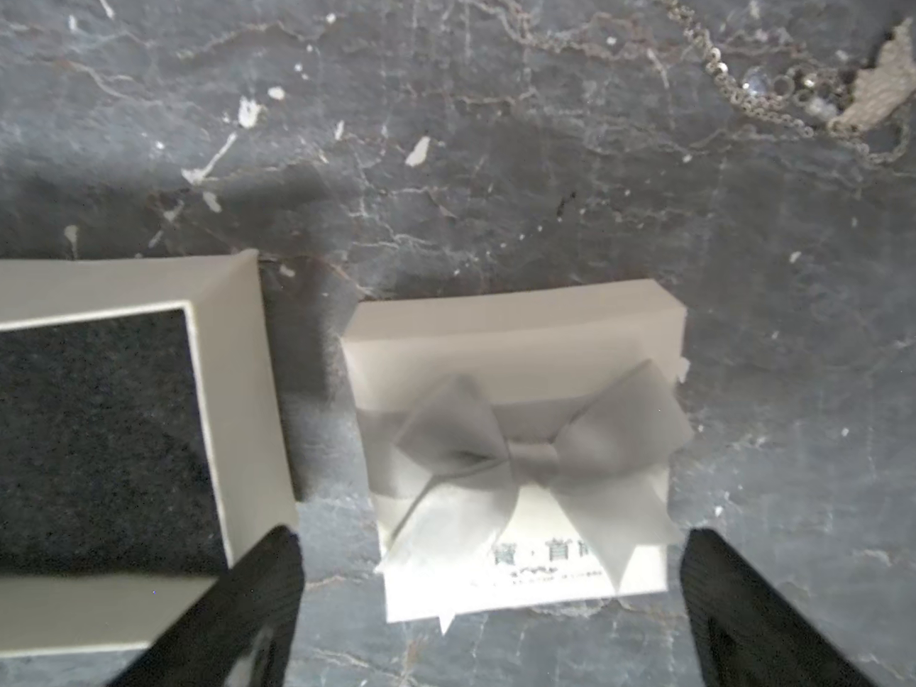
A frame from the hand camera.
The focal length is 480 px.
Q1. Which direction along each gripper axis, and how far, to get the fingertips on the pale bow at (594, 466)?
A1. right by 1.5 centimetres / up by 0.6 centimetres / forward by 1.5 centimetres

